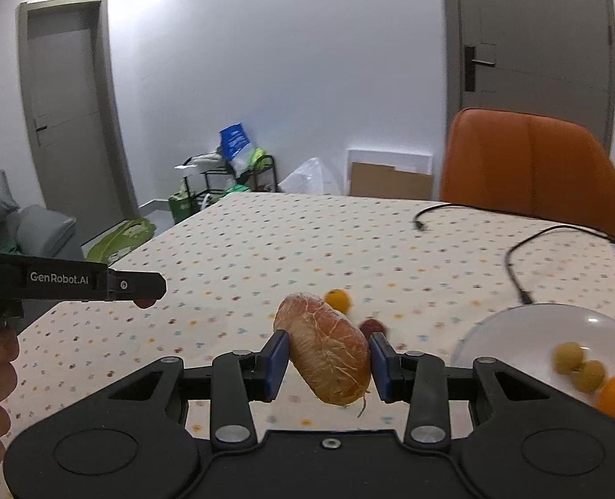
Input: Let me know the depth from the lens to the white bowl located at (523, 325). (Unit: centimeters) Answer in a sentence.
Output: In camera coordinates, the white bowl located at (523, 325) has a depth of 22.2 cm.
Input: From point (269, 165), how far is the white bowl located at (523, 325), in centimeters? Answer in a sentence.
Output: The real-world distance between point (269, 165) and the white bowl located at (523, 325) is approximately 190.8 cm.
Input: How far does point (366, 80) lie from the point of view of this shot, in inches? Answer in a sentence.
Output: The range from the camera to point (366, 80) is 60.9 in.
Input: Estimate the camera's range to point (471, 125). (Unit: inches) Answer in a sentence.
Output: Point (471, 125) has a depth from the camera of 21.4 in.
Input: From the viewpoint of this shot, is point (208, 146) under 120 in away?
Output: yes
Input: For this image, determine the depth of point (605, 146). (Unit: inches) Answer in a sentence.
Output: Along the camera's viewing axis, point (605, 146) is 42.5 in out.
